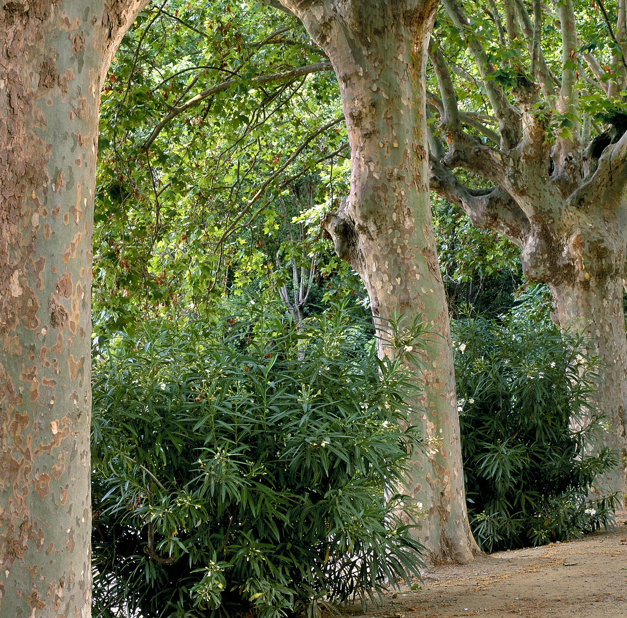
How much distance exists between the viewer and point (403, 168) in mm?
7869

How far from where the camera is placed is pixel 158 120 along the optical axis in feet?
39.0

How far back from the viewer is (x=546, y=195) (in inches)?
438

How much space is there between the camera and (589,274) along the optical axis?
11235 mm

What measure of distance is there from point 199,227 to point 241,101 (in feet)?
6.14

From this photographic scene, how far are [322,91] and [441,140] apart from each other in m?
2.80

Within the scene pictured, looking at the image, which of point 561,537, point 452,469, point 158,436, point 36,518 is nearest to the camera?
point 36,518

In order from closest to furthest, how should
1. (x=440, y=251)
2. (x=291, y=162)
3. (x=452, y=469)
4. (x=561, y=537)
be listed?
1. (x=452, y=469)
2. (x=561, y=537)
3. (x=291, y=162)
4. (x=440, y=251)

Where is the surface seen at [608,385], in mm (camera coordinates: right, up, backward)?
(3450, -900, -11145)

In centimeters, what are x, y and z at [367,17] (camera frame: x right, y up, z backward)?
(45, 244, -790)

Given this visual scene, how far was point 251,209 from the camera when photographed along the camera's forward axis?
1354cm

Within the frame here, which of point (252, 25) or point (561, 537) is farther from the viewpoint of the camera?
point (252, 25)

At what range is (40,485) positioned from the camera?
381 cm

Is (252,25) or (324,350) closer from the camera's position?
(324,350)

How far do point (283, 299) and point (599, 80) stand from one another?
25.6ft

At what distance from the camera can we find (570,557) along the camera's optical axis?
801cm

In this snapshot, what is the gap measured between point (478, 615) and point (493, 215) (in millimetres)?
6889

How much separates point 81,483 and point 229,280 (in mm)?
13346

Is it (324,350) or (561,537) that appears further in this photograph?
(561,537)

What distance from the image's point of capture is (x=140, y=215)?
1160cm

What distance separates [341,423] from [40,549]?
218 cm

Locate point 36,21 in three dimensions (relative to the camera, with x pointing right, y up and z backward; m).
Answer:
(-1.18, 1.22, -4.04)

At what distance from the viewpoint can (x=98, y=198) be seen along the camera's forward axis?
9.87m
